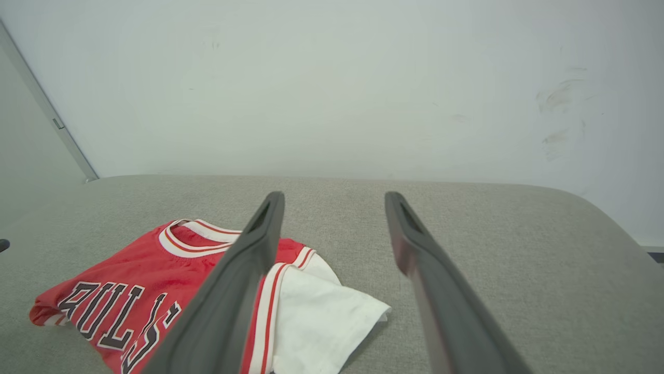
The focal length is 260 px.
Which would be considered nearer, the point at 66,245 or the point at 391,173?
the point at 66,245

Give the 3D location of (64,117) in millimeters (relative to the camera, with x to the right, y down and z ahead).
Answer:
(-882, -222, 790)

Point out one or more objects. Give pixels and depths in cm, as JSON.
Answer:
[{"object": "grey strip", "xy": [51, 116], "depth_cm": 77.4}, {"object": "garment", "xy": [155, 290], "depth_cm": 26.5}]

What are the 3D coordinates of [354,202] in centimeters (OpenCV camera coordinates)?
(3.9, 3.0, 42.0)

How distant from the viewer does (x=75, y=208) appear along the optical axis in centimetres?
49.3

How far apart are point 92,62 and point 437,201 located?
0.941 metres

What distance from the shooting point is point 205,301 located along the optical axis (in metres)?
0.062

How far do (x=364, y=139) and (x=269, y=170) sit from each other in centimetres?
28.6

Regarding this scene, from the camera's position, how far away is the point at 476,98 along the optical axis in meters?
0.532

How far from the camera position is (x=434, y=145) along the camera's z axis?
0.601 m

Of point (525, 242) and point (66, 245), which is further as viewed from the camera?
point (66, 245)

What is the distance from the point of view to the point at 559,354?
211 mm

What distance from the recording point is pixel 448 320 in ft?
0.204

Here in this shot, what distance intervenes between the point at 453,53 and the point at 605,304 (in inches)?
18.30

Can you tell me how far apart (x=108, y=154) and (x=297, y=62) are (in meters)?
0.758

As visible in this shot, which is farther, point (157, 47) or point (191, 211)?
point (157, 47)

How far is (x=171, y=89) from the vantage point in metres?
0.659

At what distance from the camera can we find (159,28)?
1.904ft
